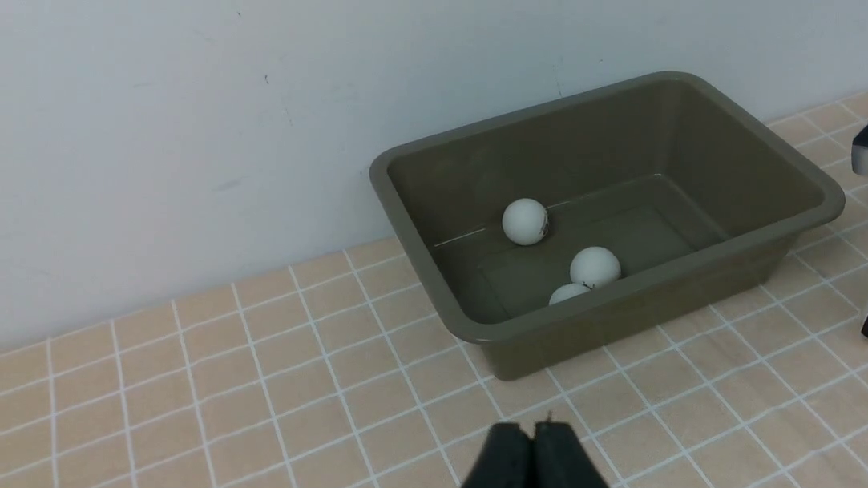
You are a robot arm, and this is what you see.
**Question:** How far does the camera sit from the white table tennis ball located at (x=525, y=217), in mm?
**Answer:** about 603 millimetres

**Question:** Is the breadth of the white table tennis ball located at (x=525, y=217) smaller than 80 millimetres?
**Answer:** yes

